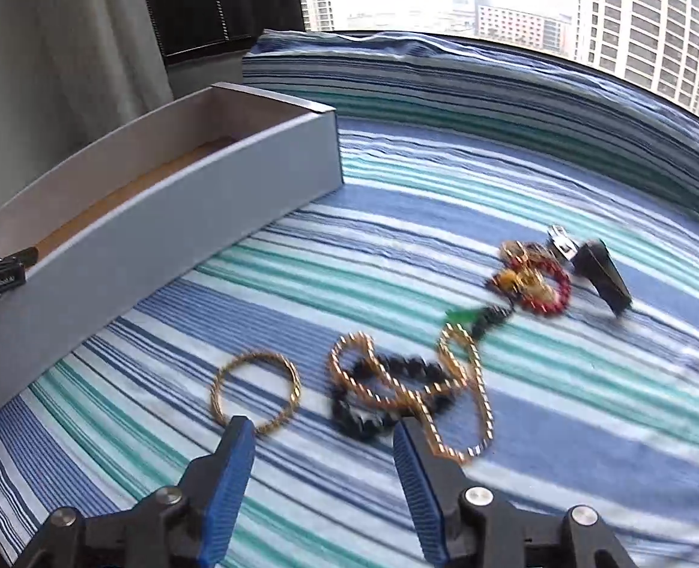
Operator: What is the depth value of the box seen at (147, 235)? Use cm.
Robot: 29.0 cm
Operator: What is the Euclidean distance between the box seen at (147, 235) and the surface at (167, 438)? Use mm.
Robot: 174 mm
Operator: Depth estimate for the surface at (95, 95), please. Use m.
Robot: 0.635 m
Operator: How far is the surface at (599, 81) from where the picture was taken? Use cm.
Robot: 40.7 cm
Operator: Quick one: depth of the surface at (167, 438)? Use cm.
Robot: 22.3 cm
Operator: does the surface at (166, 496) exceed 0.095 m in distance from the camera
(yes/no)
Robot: no
